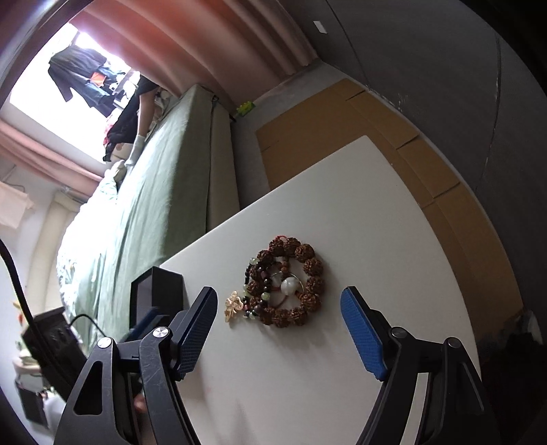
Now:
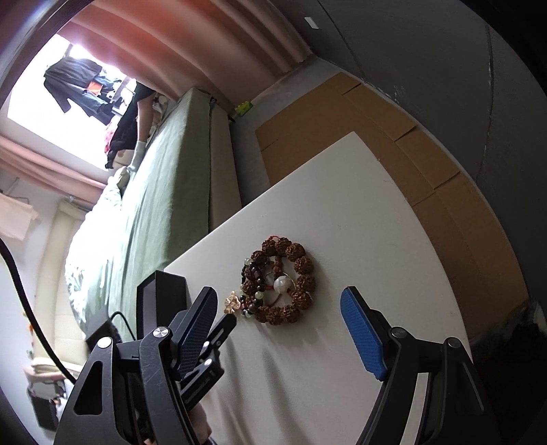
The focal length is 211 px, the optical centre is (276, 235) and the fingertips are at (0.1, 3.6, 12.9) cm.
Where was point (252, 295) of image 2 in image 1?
[257, 296]
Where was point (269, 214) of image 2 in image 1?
[273, 214]
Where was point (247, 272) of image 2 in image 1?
[252, 272]
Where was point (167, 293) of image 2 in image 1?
[163, 290]
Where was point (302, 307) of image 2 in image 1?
[311, 310]
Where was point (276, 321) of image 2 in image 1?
[282, 324]
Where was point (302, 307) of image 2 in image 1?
[311, 309]
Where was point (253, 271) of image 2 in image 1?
[260, 271]
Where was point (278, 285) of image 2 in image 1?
[286, 286]
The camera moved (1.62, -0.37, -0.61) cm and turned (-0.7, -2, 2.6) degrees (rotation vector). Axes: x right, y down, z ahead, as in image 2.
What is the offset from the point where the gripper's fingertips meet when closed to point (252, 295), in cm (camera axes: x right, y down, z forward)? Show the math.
Same point in image 1: (257, 296)
Lens distortion: small
With the camera's turn undone = (257, 296) rotated by (0.7, 2, -2.6) degrees = (267, 294)
Disparity in x = 267 − 252 = 15 px
Pixels from centre = 267 − 276 = -9 px
Depth = (focal length × move right − pixels from centre × move ahead) / disparity = (211 × 1.62 − (-9) × (-0.61)) / 15 = (341.82 − 5.49) / 15 = 336.33 / 15 = 22.4 cm
Right of the camera ≈ -2.6 cm
Down from the camera ≈ 6.6 cm
Offset = (right, down, depth) − fingertips = (-2.6, 6.6, 22.4) − (0.1, 3.6, 12.9) = (-2.7, 3.0, 9.5) cm
Between the fingers? no
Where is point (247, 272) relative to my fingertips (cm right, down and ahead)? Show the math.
Same point in image 1: (252, 272)
Lens distortion: small
With the camera's turn undone = (252, 272) rotated by (0.7, 2, -2.6) degrees = (261, 270)
Disparity in x = 261 − 247 = 14 px
Pixels from centre = 261 − 276 = -15 px
Depth = (focal length × move right − pixels from centre × move ahead) / disparity = (211 × 1.62 − (-15) × (-0.61)) / 14 = (341.82 − 9.15) / 14 = 332.67 / 14 = 23.8 cm
Right of the camera = (x − centre x) × depth / focal length = (247 − 276) × 23.8 / 211 = -3.3 cm
Down from the camera = (y − centre y) × depth / focal length = (272 − 235) × 23.8 / 211 = 4.2 cm
Offset = (right, down, depth) − fingertips = (-3.3, 4.2, 23.8) − (0.1, 3.6, 12.9) = (-3.4, 0.6, 10.9) cm
Between the fingers? no
